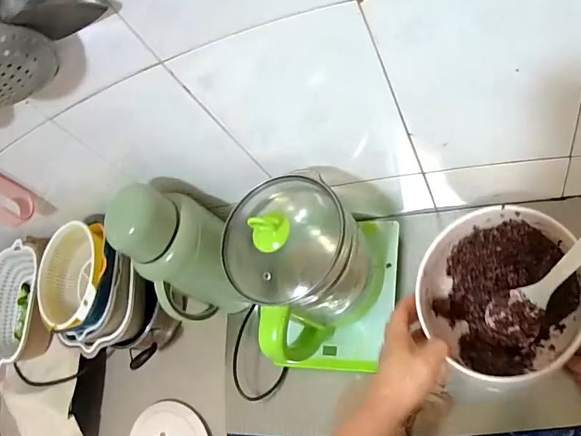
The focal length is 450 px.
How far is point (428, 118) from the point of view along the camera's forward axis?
18.32 inches

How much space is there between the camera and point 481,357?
449mm

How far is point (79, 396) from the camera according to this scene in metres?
0.75

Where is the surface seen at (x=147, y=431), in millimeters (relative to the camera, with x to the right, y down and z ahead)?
(-281, 360, 710)

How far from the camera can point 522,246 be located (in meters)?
0.47

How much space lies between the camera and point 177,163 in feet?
2.13

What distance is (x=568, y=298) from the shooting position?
0.45 m

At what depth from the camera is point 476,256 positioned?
0.50m

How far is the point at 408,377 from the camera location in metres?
0.39

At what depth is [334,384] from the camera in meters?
0.64
